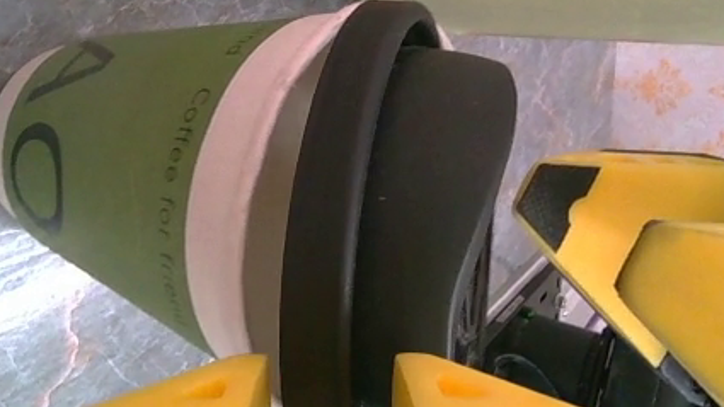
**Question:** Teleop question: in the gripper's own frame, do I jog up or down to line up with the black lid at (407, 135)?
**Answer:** up

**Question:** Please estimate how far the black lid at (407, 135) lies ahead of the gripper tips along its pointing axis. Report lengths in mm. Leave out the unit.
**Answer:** 24

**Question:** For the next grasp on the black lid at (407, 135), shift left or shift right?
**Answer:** right

